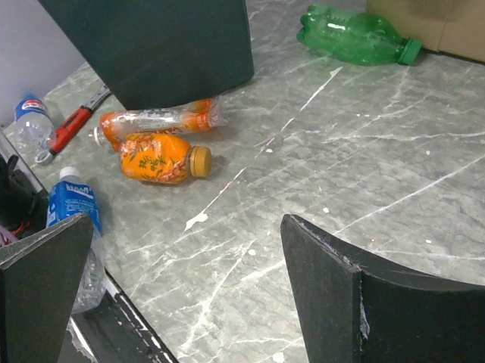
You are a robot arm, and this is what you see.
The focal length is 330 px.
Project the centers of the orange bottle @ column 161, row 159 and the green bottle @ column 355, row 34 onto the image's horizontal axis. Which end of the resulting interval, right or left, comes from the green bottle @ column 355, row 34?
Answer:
right
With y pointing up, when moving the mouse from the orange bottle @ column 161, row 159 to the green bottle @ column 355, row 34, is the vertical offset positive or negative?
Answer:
positive
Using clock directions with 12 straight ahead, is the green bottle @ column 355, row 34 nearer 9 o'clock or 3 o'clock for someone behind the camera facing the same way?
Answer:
3 o'clock
